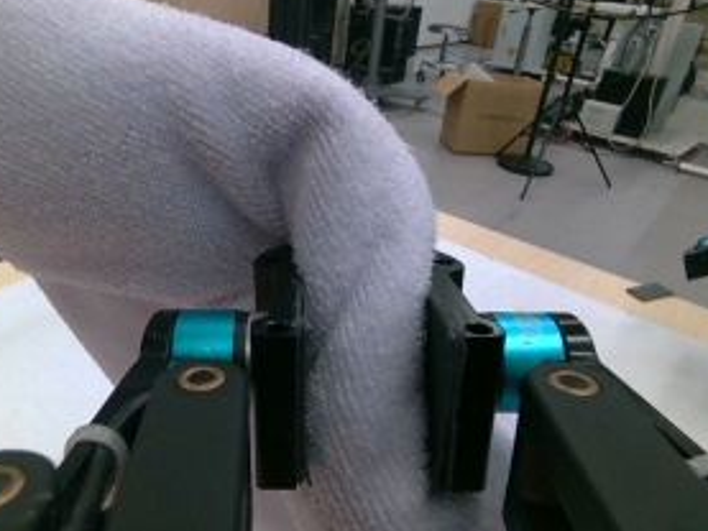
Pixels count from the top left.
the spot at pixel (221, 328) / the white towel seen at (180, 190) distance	0.025 metres
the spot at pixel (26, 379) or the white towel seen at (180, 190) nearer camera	The white towel seen at (180, 190)
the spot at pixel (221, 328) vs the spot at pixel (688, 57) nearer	The spot at pixel (221, 328)
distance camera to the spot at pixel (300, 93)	0.086 metres
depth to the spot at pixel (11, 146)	0.082 metres
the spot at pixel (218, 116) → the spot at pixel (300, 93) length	0.013 metres
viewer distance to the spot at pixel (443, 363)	0.080 metres
